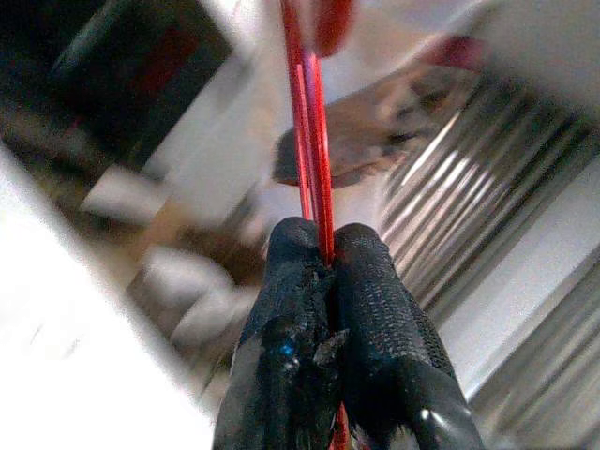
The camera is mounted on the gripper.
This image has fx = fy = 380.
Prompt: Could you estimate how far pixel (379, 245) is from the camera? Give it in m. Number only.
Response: 0.086

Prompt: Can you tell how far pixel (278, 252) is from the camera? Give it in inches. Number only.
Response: 3.4

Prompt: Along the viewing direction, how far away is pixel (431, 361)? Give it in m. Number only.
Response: 0.057

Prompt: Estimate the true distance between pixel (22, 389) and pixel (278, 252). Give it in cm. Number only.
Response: 39.9

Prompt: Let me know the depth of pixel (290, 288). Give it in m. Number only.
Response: 0.069

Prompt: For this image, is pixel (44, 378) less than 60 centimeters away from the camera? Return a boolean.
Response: True

